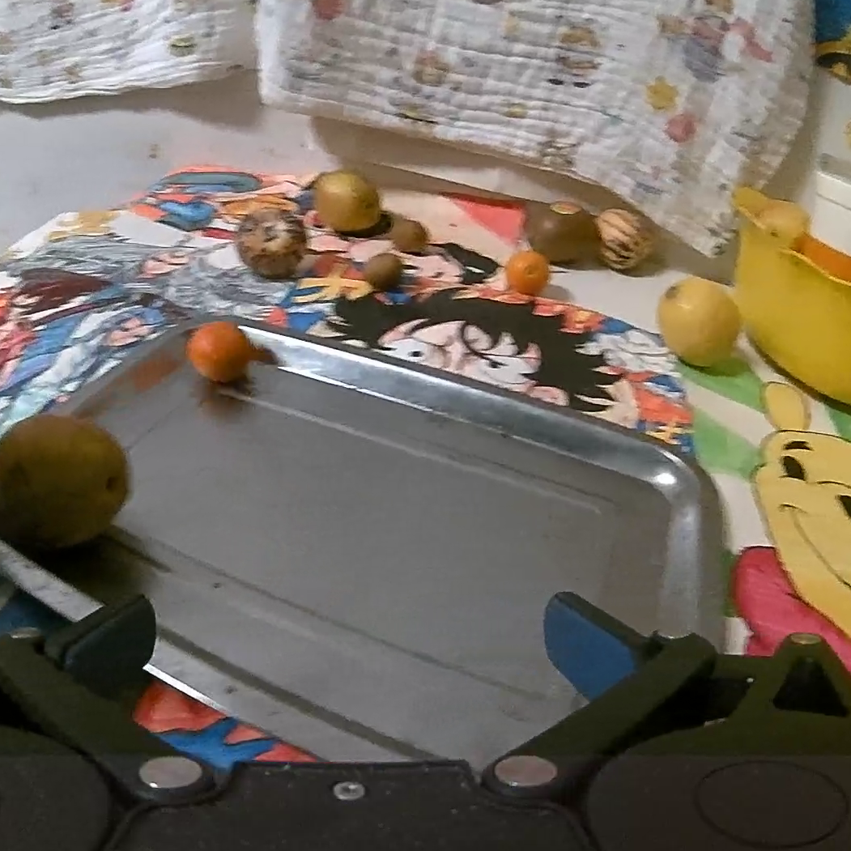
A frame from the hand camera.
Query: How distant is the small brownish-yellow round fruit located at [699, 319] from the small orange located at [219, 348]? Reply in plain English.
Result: The distance separating the small orange located at [219, 348] and the small brownish-yellow round fruit located at [699, 319] is roughly 289 millimetres.
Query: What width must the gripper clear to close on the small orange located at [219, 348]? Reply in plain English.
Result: Width-wise, the small orange located at [219, 348] comes in at 32 millimetres.
